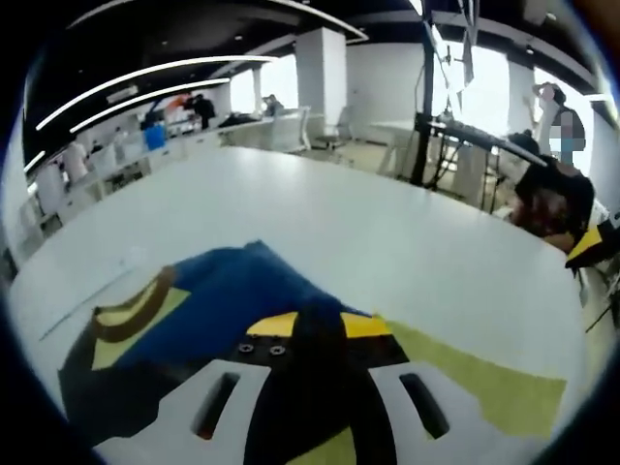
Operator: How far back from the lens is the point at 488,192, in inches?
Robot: Around 86.2 inches.
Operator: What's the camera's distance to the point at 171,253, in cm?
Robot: Around 21.1 centimeters.
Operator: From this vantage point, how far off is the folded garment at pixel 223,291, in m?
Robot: Around 0.161 meters.
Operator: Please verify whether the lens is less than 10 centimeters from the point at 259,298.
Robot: No.
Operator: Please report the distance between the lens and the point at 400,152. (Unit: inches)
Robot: Around 67.5 inches.
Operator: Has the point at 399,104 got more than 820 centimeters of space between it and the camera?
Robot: No.
